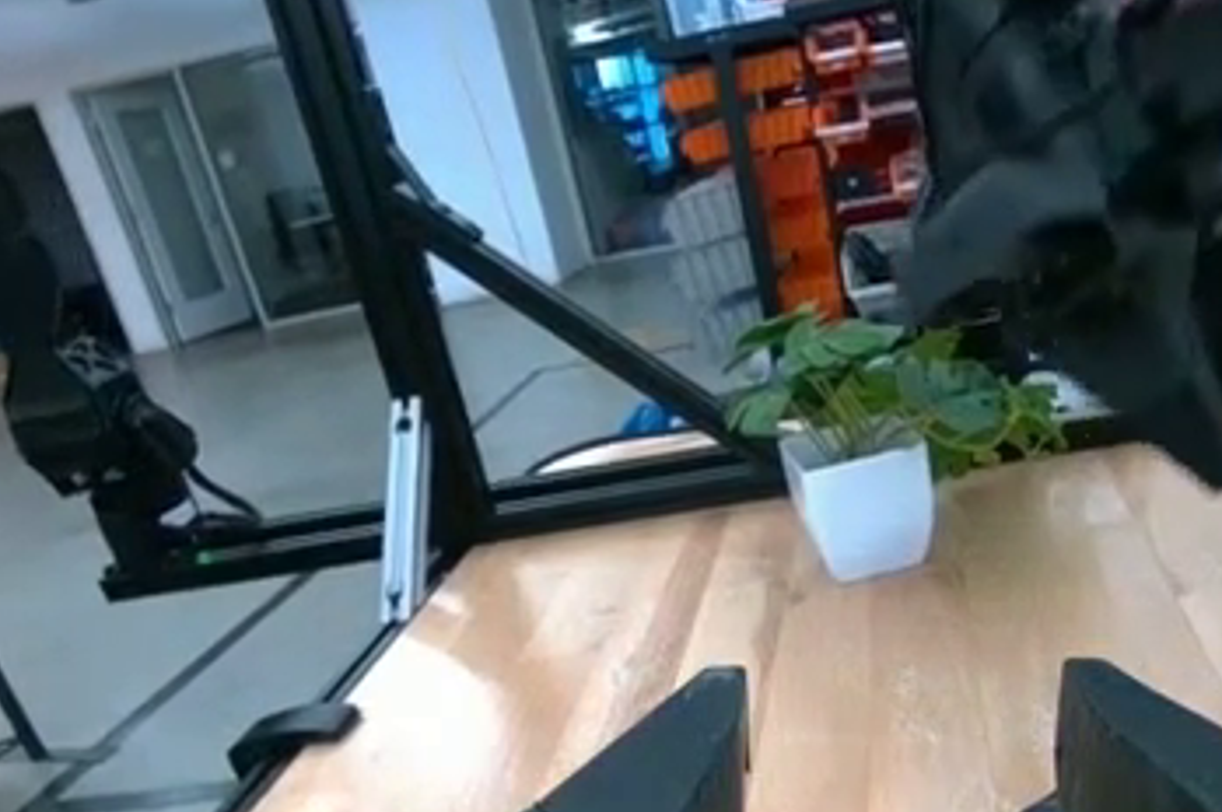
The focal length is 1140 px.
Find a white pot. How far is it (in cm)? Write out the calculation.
Pixel: (866, 495)
Edge pixels: (800, 507), (933, 507)
Span in the image = 933 - 800 = 133 px
Actual span: about 6.6 cm
Depth = focal length * actual span / span in the image = 1140 * 6.6 / 133 = 56.6 cm
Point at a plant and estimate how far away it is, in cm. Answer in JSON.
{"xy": [873, 386], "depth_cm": 55.8}
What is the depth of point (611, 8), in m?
4.38
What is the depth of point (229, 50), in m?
4.28
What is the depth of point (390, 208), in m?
0.67
